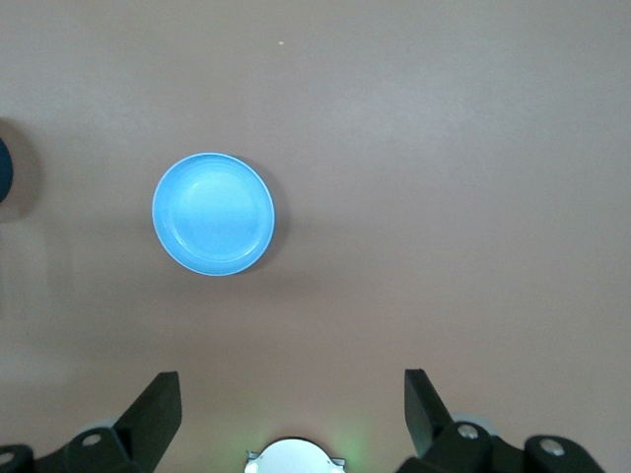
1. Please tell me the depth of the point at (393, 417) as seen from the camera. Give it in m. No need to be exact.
The z-distance from the camera to the point at (393, 417) is 0.68 metres.
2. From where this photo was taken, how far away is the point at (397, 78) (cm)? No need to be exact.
The depth of the point at (397, 78) is 56 centimetres.
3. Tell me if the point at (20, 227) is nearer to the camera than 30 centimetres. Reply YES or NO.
NO
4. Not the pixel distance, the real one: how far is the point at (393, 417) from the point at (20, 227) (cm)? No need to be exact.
The 3D distance between the point at (393, 417) and the point at (20, 227) comes to 73 centimetres.
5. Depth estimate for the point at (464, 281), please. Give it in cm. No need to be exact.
The point at (464, 281) is at a depth of 62 centimetres.
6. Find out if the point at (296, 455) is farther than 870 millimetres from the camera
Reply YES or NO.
NO
